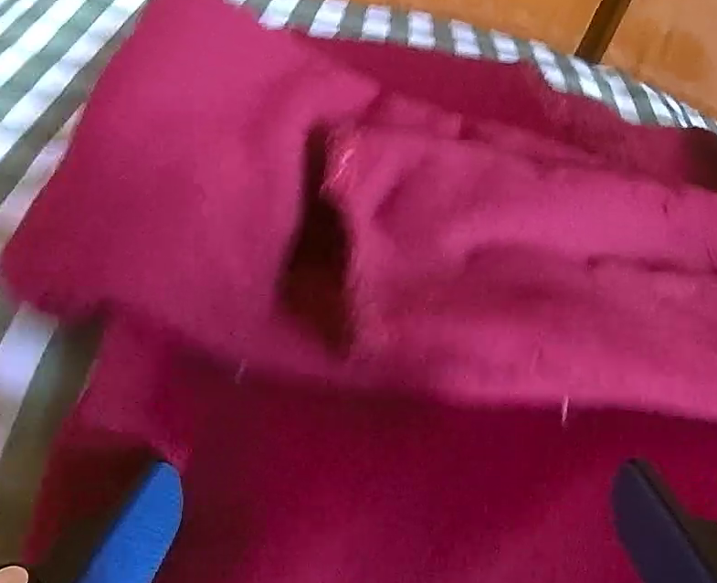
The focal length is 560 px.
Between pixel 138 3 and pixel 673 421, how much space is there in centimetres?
31.9

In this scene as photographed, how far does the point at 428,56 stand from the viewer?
0.261 metres

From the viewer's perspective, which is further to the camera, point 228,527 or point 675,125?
point 675,125

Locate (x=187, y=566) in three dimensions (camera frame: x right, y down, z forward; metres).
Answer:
(-0.035, 0.054, 0.100)

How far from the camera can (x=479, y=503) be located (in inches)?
4.88

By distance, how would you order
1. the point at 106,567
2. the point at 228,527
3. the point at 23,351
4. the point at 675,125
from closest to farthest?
the point at 106,567
the point at 228,527
the point at 23,351
the point at 675,125

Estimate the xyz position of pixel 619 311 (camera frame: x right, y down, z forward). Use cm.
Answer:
(7.7, 0.5, 15.4)

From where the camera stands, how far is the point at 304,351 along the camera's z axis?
0.134 meters

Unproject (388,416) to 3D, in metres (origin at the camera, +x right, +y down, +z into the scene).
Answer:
(0.007, 0.030, 0.135)

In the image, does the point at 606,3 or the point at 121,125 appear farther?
the point at 606,3

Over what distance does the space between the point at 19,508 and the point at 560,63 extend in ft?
1.215

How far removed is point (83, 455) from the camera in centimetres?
10.5

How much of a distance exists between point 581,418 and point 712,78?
38.1 cm

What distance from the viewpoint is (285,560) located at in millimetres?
105

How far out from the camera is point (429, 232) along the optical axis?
161mm

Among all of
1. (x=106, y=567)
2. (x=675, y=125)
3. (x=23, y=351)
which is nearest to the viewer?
(x=106, y=567)

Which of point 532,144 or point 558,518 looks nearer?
point 558,518

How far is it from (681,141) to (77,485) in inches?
13.34

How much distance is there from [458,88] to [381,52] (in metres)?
0.042

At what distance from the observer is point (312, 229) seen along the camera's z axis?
0.517 feet

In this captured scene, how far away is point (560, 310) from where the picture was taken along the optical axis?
14.6 cm

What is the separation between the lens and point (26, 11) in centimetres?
23.7

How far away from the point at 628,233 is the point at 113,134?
0.555 feet
